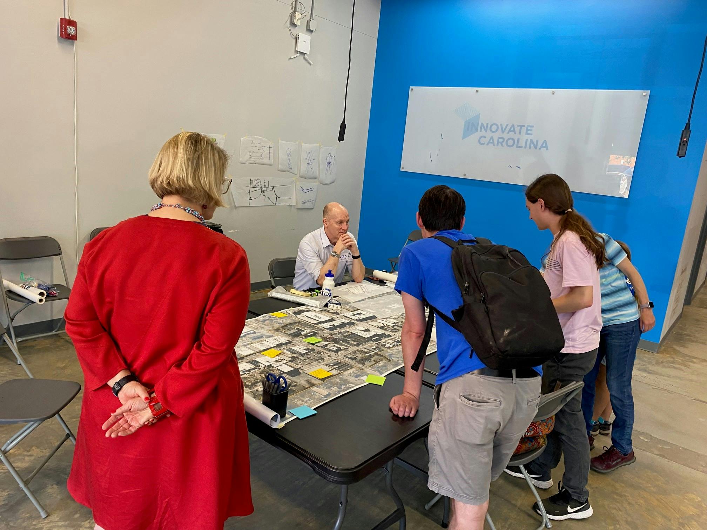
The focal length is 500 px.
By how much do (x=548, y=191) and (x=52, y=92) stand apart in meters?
3.49

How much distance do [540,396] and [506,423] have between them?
201 millimetres

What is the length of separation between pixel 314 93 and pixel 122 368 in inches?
194

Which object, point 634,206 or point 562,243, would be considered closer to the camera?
point 562,243

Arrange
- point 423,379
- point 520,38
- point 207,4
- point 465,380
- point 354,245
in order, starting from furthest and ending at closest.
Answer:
1. point 520,38
2. point 207,4
3. point 354,245
4. point 423,379
5. point 465,380

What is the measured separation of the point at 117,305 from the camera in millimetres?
1382

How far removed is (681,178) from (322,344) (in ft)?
13.3

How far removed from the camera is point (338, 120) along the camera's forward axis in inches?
244

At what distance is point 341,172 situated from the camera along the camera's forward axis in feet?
21.1

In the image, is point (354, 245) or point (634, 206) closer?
point (354, 245)

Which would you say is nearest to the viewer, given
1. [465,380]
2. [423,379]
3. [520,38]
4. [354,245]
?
[465,380]

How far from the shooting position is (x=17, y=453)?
247 centimetres

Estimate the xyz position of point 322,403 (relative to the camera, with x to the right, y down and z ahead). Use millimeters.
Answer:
(-114, 505, 1816)

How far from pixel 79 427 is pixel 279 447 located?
0.63 m

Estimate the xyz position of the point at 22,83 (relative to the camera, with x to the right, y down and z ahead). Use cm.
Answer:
(-231, -126, 348)

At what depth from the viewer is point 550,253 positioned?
2.33 m

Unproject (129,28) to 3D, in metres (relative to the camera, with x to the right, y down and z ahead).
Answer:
(-1.79, -1.89, 3.98)

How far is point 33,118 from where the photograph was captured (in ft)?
11.7

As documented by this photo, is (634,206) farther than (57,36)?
Yes

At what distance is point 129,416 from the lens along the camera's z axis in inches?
54.1

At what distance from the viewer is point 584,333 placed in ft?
7.66

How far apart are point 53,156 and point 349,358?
2953mm

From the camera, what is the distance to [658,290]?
484 centimetres
